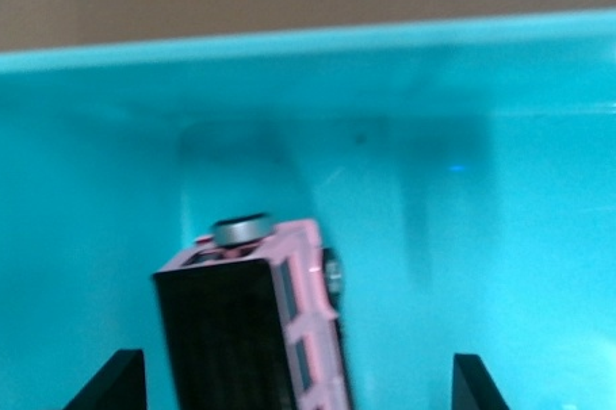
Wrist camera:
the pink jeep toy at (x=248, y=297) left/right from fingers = Left: 1.6 centimetres.
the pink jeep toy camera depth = 15.6 centimetres.
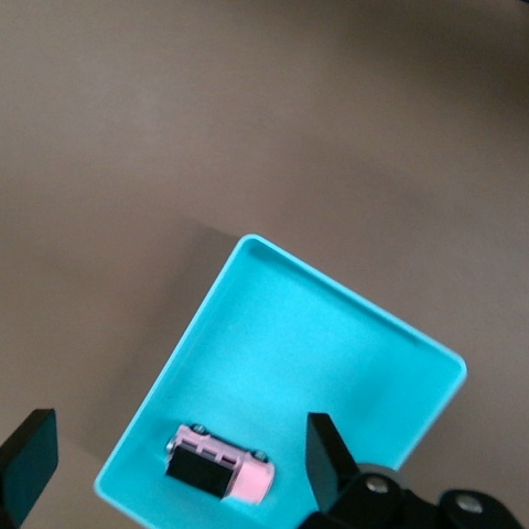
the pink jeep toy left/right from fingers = Right: 0.9 centimetres.
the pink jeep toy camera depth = 47.6 centimetres.
